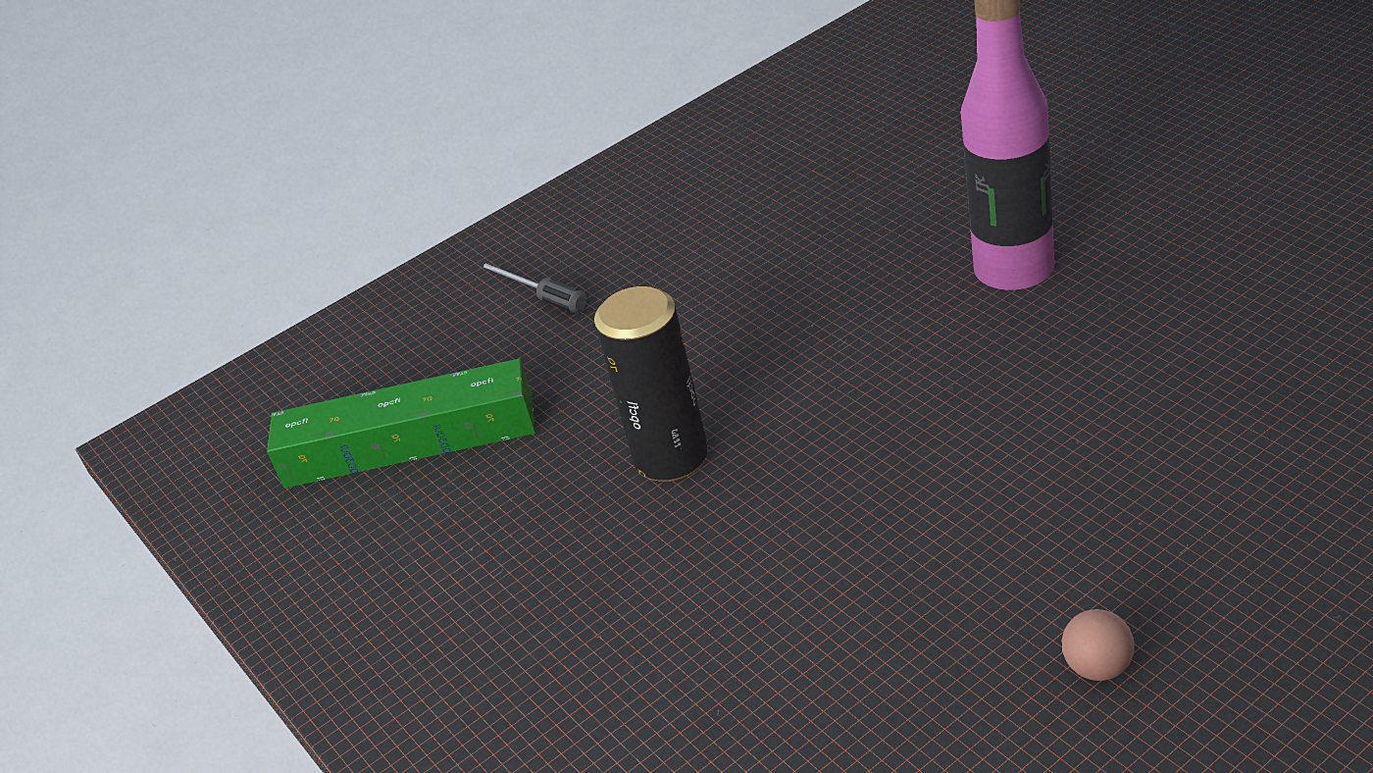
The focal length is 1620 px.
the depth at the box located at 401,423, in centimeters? roughly 115.6 centimetres
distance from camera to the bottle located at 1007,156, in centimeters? roughly 113.0 centimetres
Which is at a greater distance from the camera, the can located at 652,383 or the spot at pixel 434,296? the spot at pixel 434,296
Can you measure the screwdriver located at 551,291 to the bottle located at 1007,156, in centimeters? roughly 37.2 centimetres
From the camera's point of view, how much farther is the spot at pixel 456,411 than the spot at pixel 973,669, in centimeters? roughly 21.1 centimetres
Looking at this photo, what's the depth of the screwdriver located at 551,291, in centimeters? roughly 127.9 centimetres
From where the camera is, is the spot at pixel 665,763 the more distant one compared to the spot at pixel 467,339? no
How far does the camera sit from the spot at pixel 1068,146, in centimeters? roughly 133.4 centimetres
